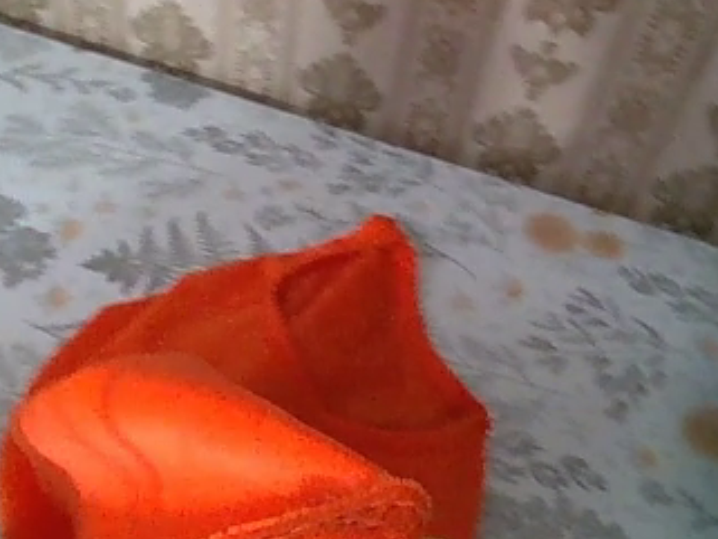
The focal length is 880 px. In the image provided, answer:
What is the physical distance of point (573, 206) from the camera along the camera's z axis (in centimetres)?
66.0

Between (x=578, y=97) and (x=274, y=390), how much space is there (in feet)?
0.997

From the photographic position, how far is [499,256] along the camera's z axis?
617 millimetres

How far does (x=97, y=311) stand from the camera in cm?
52.7

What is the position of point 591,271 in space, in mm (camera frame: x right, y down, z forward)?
(166, 1, 618)

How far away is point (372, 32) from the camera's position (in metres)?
0.630

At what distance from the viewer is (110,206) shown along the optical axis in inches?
23.60

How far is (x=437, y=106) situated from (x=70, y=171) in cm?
27.0

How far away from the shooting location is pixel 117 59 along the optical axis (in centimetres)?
69.9

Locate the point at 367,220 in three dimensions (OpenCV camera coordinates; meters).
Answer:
(0.006, -0.033, 0.584)

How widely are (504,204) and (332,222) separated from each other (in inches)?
5.22

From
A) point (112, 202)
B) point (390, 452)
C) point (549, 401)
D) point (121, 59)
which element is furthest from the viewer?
point (121, 59)

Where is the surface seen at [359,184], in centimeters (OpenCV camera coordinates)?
(0.1, -6.3, 64.4)

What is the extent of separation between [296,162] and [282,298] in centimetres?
14.9

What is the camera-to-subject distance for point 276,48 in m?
0.666

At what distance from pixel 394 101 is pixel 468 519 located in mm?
327

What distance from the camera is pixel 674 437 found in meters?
0.536

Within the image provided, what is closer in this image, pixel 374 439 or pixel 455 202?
pixel 374 439

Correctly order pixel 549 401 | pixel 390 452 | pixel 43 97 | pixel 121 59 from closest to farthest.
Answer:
pixel 390 452, pixel 549 401, pixel 43 97, pixel 121 59

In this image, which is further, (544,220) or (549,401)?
(544,220)

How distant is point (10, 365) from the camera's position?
0.510 meters

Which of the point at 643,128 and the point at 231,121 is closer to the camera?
the point at 643,128

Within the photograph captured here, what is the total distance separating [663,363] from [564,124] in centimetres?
18.7
